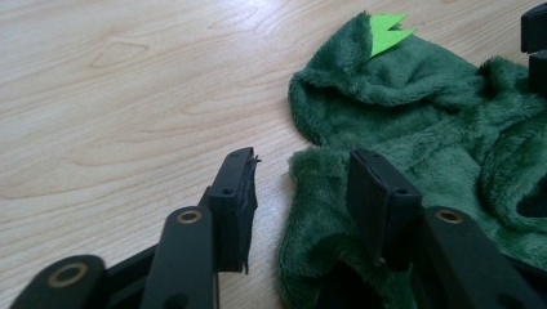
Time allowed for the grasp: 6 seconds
is pixel (36,80) behind pixel (315,205) depth-wise
Yes or no?
Answer:
yes
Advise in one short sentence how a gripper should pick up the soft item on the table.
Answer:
Pinch a fold of the fabric gently and lift it slowly.
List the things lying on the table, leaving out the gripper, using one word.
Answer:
Fabric
how far away is pixel (14,179) from the camera in this shot
Measure in cm. Leave out the unit.
Answer:
11.9
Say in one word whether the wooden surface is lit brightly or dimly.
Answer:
Brightly
Find the depth of the green fleece at (452,121). Measure in cm. Leave out the unit.
Answer:
13.5
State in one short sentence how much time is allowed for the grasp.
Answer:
The grasp is allowed 6 seconds.
Camera-to-pixel (227,274) range in cm? Leave out the unit.
Answer:
11.3
